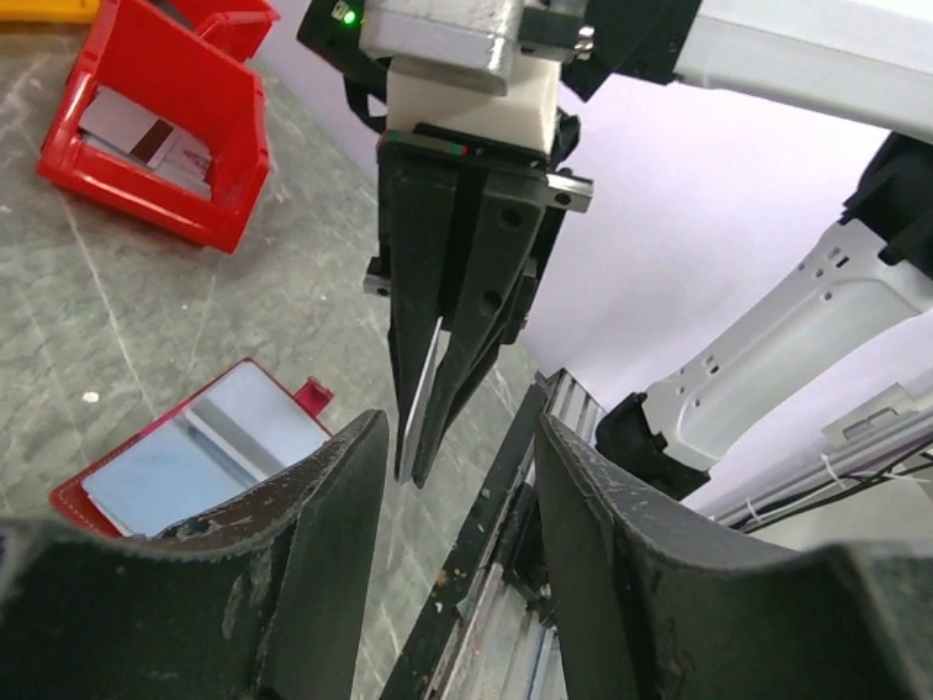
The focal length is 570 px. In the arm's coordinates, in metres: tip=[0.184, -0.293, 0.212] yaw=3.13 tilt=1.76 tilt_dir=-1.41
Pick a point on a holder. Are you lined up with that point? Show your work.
Holder: pixel (197, 464)
Going straight down, the gripper lands at: (154, 691)
Error right in the image ≈ -0.030 m, ignoring height (the point only appears right of the landing spot because of the viewpoint)
Error up in the image ≈ 0.102 m
Image right, in the arm's axes = (cos(yaw), sin(yaw)) = (cos(3.13), sin(3.13)) = (-1.000, 0.012)
Image up, in the arm's axes = (-sin(yaw), cos(yaw)) = (-0.012, -1.000)
Move = error right × image right + error up × image up = -0.030 × (-1.000, 0.012) + 0.102 × (-0.012, -1.000) = (0.029, -0.102) m
Target = tip + move = (0.184, -0.293) + (0.029, -0.102) = (0.213, -0.395) m
Distance to move = √(0.029² + (-0.102)²) = 0.106 m
Lined up (within 0.02 m)? 0.106 ≥ 0.02, so no
